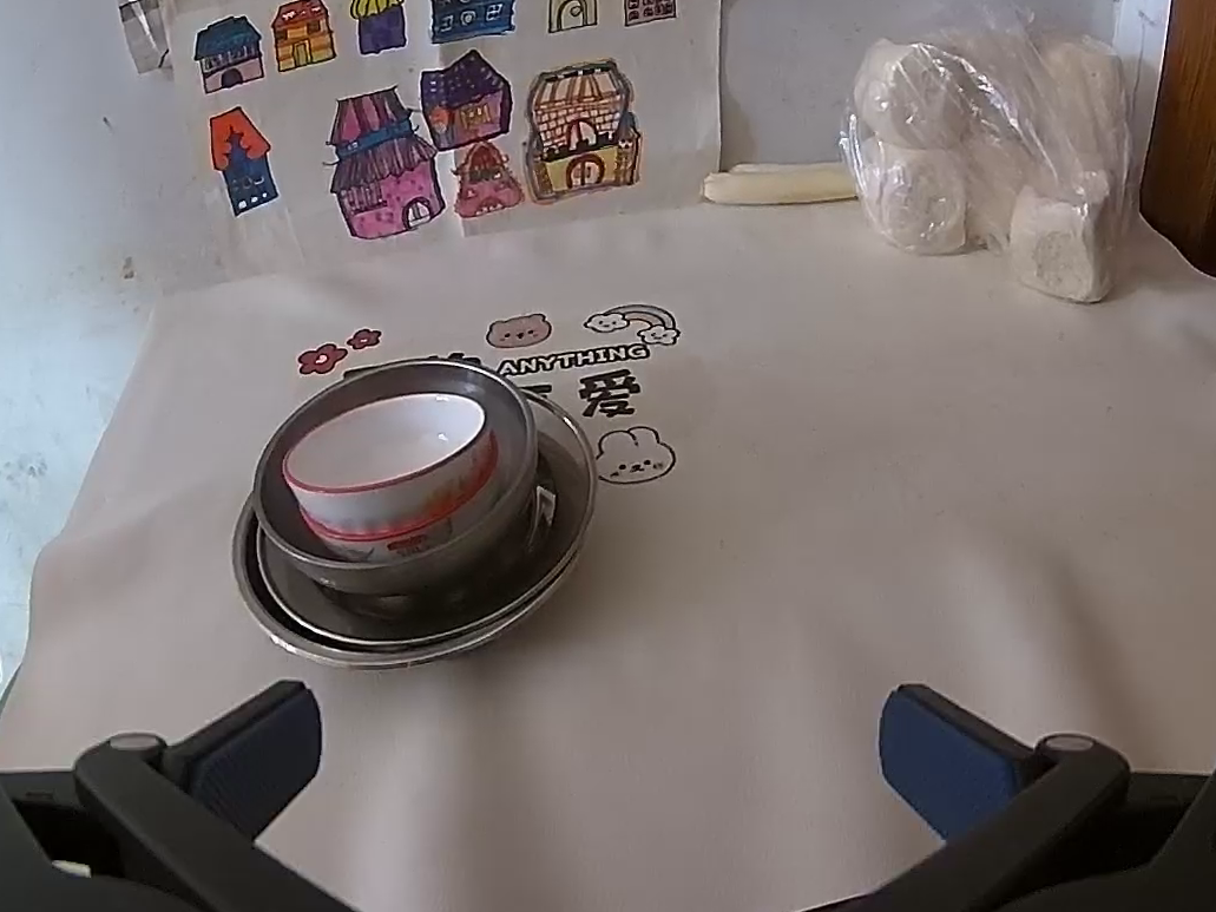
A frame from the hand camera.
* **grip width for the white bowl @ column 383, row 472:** 8.3 cm
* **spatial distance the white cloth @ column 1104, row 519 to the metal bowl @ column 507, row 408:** 29.0 cm
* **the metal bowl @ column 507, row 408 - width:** 12.5 cm
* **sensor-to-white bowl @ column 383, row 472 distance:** 35.5 cm
